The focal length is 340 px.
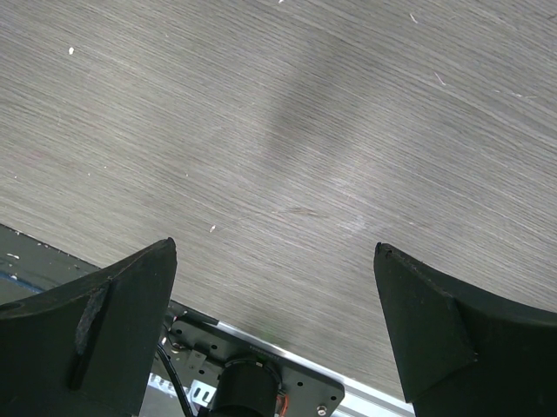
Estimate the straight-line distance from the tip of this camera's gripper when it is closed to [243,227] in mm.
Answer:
167

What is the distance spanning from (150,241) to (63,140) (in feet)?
0.388

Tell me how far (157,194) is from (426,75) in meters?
0.244

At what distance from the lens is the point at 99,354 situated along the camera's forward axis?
8.6 cm

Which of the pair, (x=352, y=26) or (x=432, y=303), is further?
(x=352, y=26)

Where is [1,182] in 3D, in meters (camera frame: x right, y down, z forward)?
(-0.266, -0.024, 0.322)

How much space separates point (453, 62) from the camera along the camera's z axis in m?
0.248

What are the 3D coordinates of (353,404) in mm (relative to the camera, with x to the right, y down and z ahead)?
(82, 219, 377)

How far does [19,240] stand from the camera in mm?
343

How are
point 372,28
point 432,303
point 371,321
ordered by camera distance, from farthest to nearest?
point 371,321
point 372,28
point 432,303

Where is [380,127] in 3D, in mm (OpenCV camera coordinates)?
(80, -64, 270)

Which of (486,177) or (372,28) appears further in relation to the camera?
(486,177)

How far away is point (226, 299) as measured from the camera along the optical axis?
0.344 m

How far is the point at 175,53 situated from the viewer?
0.871ft

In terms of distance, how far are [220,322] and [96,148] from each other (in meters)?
0.208

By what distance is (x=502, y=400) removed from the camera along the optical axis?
68 mm

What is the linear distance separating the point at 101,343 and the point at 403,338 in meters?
0.092

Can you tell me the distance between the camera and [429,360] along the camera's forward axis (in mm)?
94

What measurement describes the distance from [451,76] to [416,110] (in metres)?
0.033

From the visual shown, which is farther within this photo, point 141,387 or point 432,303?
point 141,387

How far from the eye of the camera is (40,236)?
1.112 ft

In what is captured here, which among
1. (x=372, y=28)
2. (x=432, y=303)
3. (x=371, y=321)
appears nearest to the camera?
(x=432, y=303)

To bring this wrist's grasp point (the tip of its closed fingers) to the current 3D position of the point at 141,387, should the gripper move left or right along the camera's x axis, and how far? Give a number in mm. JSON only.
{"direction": "left", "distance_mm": 43}

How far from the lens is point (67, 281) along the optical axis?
1.164 ft

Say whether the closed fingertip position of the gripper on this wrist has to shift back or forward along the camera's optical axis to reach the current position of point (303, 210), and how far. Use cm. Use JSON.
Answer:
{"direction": "forward", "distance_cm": 15.2}

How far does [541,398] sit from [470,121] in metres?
0.248

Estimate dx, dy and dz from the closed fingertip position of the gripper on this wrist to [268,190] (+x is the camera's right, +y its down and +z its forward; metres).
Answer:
(-0.007, -0.033, 0.149)
